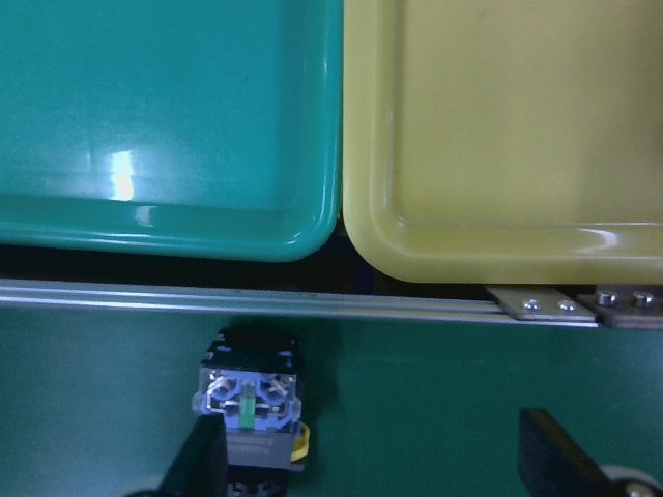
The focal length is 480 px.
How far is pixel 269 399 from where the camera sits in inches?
7.11

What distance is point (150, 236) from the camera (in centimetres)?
22.5

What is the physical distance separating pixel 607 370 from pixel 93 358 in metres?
0.206

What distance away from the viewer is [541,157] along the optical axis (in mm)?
239

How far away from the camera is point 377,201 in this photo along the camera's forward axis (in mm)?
221

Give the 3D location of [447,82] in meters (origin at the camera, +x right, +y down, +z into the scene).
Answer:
(0.054, -0.080, 0.231)

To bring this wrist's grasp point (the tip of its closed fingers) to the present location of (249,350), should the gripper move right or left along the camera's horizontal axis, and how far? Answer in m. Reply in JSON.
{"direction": "left", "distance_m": 0.044}

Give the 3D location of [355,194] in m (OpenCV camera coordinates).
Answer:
(0.010, -0.025, 0.217)

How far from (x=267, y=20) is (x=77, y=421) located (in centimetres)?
19.7

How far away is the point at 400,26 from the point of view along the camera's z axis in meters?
0.223

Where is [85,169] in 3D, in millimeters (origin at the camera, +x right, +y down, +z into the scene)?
(-125, -40, 242)

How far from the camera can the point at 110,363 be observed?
0.194m

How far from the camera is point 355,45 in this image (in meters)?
0.205

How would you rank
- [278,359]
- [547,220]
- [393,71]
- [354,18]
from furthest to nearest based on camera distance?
[547,220] > [393,71] > [354,18] > [278,359]

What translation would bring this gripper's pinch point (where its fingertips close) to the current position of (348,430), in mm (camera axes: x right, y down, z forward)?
(-6, 17, 38)

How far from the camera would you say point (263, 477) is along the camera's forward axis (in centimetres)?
19.5

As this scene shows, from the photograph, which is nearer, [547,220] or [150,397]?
[150,397]

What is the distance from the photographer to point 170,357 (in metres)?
0.192

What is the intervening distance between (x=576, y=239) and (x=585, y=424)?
0.086 meters

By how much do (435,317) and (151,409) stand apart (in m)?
0.121

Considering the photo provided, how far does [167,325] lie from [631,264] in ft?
0.677

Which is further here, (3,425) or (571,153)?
(571,153)

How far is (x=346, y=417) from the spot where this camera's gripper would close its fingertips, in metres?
0.039

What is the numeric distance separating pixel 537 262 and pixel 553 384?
0.184ft

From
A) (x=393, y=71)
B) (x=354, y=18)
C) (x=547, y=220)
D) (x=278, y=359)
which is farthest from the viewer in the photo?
(x=547, y=220)

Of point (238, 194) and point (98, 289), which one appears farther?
point (238, 194)

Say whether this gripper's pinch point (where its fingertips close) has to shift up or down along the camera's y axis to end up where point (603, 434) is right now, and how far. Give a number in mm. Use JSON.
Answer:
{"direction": "down", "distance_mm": 19}
